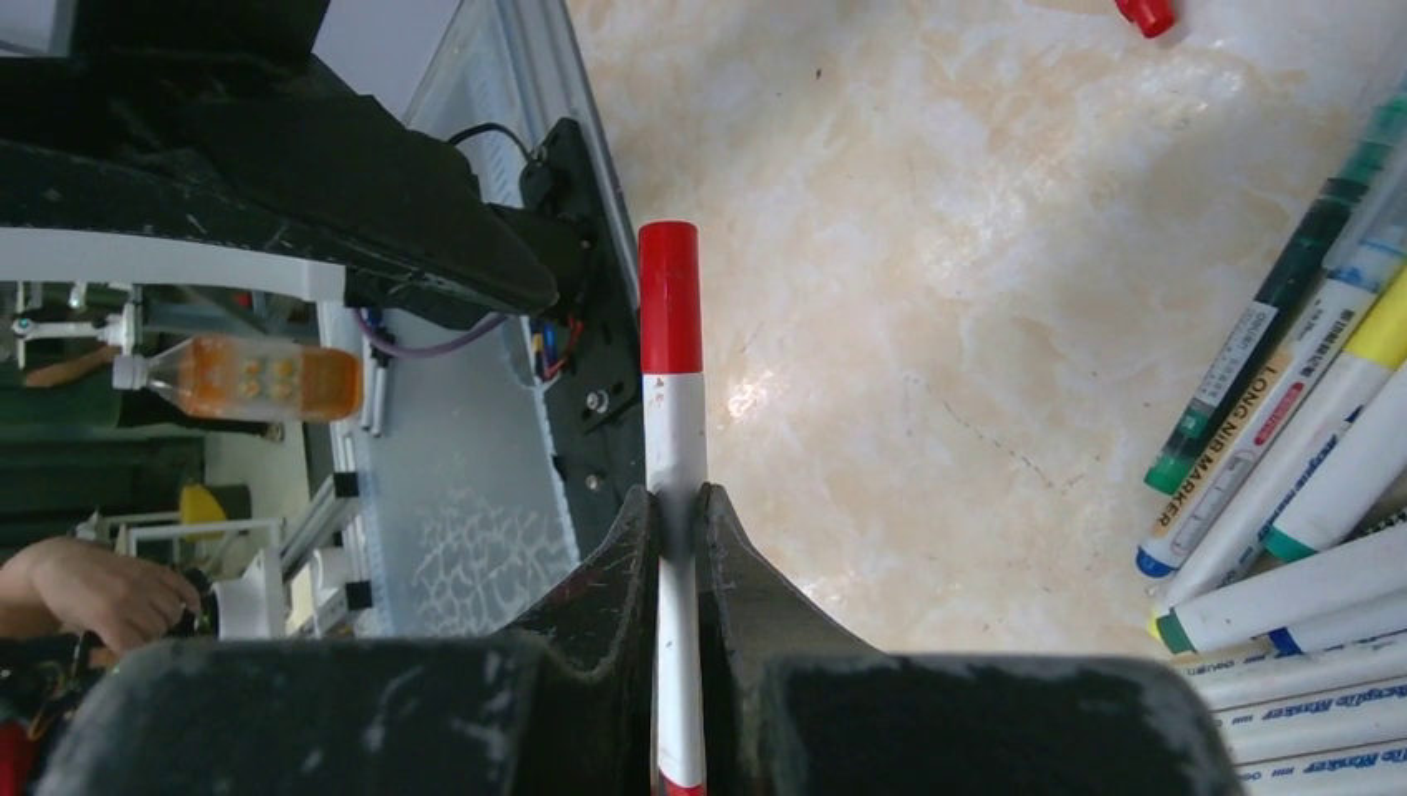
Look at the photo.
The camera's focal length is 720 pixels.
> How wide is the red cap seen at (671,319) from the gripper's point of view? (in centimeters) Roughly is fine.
Around 1 centimeter, I'd say.
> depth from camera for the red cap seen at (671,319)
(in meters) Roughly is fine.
0.14 meters.
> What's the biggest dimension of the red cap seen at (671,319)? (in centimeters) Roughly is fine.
Maybe 3 centimeters.
